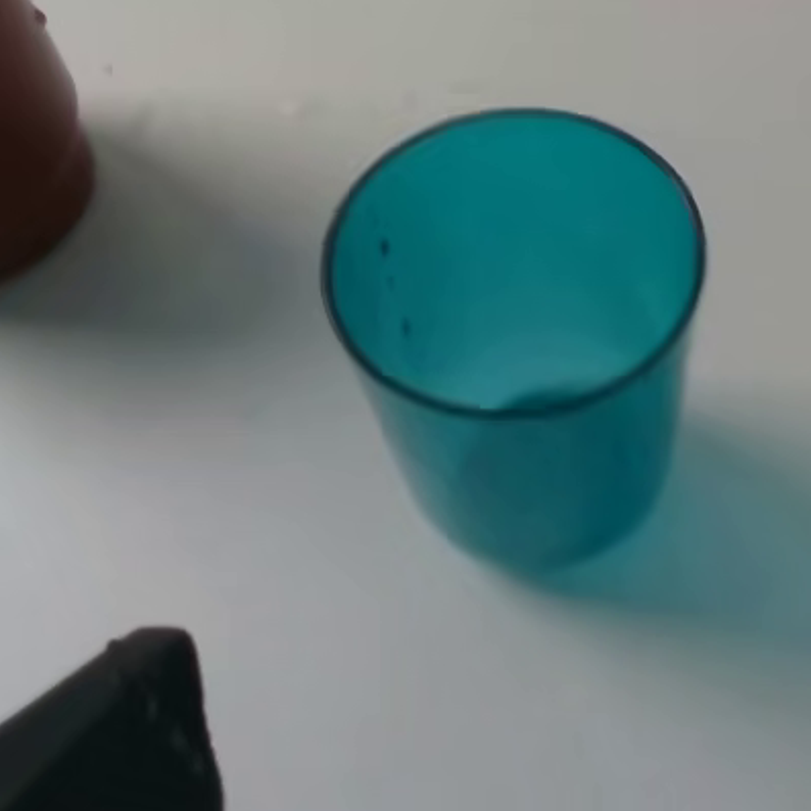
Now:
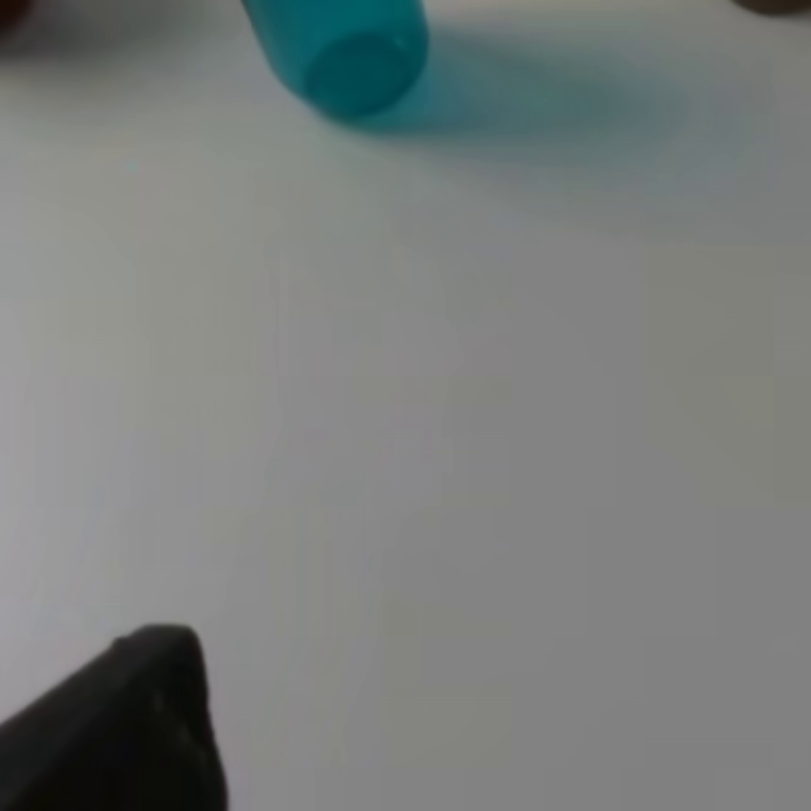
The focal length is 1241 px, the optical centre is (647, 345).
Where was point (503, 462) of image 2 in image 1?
out of view
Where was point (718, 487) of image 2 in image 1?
out of view
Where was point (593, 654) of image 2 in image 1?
out of view
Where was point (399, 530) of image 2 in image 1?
out of view
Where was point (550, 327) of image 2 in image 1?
out of view
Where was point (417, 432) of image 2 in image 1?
out of view
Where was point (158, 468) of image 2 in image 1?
out of view
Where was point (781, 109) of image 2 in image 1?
out of view
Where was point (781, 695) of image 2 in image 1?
out of view
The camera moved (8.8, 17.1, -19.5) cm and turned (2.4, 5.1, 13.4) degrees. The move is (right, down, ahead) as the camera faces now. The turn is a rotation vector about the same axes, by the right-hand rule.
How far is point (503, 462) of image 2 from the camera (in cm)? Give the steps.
In image 1: out of view, so can't triangulate
Depth ≈ 34.7 cm
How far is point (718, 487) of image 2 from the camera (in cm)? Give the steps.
In image 1: out of view, so can't triangulate
Depth ≈ 34.3 cm
